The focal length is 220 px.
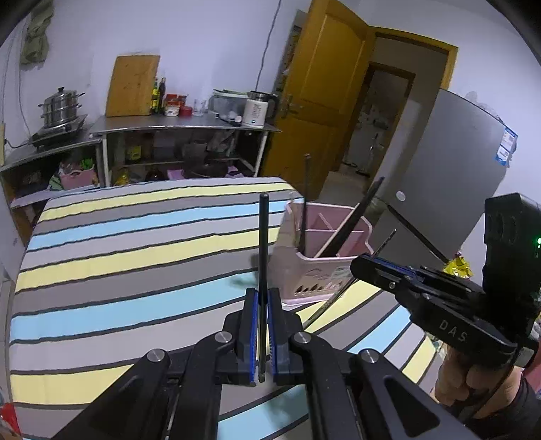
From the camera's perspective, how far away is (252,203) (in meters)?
0.57

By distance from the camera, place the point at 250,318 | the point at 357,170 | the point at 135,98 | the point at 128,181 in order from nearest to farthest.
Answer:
the point at 250,318, the point at 135,98, the point at 128,181, the point at 357,170

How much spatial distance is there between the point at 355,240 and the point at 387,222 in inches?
36.44

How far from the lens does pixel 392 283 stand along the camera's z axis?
135 mm

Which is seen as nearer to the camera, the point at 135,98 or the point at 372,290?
the point at 372,290

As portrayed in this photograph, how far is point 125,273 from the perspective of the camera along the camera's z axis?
0.30 meters

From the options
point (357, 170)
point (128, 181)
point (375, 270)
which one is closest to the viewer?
point (375, 270)

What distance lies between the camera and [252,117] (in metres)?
1.26

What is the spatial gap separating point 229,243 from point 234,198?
18.1 cm

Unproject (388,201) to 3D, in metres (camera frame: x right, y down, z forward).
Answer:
(1.660, -0.289, 2.759)

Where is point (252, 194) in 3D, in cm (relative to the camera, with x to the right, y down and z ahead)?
(-5.1, -7.2, 61.3)

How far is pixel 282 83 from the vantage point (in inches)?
58.07

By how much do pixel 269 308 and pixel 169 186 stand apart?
537mm

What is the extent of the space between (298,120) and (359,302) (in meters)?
1.50

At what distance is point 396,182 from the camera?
8.550ft

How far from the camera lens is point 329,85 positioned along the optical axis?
4.847ft

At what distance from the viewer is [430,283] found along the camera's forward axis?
0.474 ft

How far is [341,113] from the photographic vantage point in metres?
1.75

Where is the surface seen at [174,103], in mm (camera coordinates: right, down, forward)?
(-644, -811, 1232)

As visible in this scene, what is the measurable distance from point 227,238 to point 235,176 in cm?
105.3

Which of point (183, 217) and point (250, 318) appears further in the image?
point (183, 217)

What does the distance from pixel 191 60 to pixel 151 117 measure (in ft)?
1.73

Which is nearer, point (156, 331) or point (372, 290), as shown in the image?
point (156, 331)
